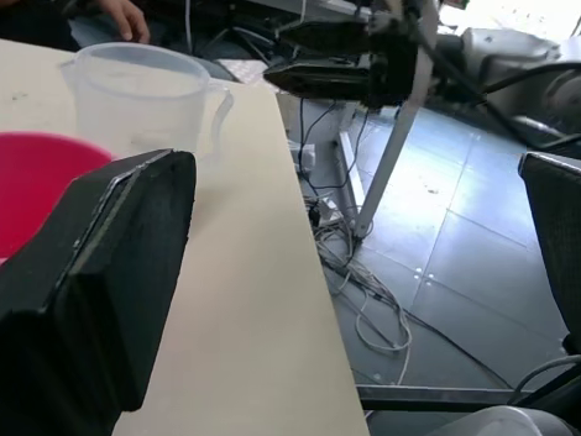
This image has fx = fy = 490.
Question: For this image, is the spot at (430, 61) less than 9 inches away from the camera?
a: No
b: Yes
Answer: a

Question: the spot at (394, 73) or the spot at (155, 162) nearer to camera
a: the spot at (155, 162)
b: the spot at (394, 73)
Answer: a

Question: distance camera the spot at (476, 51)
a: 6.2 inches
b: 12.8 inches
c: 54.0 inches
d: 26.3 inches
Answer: b

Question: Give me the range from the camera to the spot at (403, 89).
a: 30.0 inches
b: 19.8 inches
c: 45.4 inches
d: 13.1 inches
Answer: d

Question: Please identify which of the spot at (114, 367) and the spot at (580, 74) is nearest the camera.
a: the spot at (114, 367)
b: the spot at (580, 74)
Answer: a

